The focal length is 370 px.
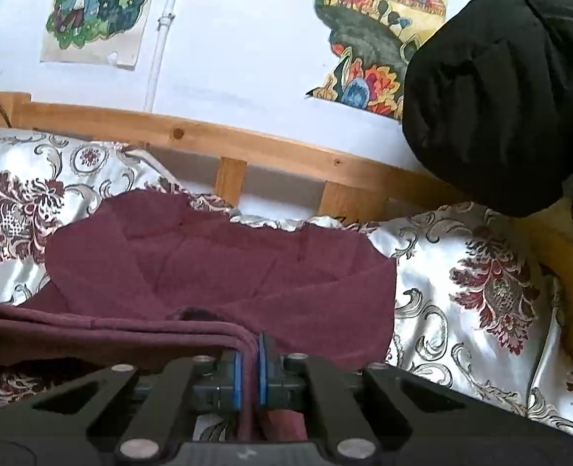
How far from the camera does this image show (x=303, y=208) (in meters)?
0.692

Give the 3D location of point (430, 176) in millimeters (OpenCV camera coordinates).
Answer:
(267, -105, 638)

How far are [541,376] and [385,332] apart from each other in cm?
20.6

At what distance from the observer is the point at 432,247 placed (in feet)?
1.674

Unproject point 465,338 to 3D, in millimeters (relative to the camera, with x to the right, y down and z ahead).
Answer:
(213, 120, 384)

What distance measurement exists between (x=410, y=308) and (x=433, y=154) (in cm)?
19.2

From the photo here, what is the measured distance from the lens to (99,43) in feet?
2.078

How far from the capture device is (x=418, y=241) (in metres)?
0.532

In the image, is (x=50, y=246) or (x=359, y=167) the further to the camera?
(x=359, y=167)

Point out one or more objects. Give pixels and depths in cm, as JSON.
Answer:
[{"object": "wooden bed rail", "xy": [195, 139], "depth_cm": 63.0}]

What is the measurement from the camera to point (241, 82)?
666 mm

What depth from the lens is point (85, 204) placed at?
0.525 m

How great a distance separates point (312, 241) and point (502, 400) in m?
0.353

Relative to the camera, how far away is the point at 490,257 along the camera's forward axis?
0.460 meters

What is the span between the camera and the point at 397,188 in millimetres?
644

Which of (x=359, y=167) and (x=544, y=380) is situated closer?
(x=544, y=380)

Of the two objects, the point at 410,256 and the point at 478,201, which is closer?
the point at 478,201

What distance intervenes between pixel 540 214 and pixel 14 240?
0.830 metres
